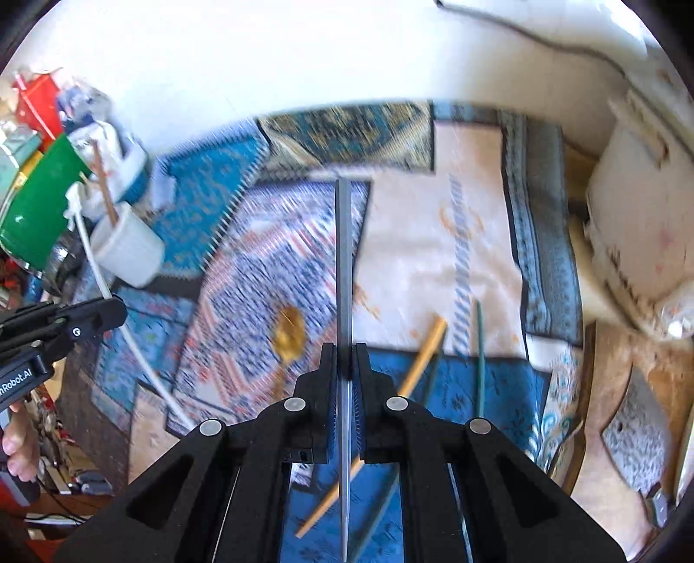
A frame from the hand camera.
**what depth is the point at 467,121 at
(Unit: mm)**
259 mm.

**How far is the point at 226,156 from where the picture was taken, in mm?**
386 mm.

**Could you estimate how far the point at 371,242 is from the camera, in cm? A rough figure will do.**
26 cm.

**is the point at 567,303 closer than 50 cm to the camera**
Yes.

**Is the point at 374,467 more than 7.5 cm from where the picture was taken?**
Yes.

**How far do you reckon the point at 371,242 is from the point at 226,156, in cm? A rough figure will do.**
31 cm.

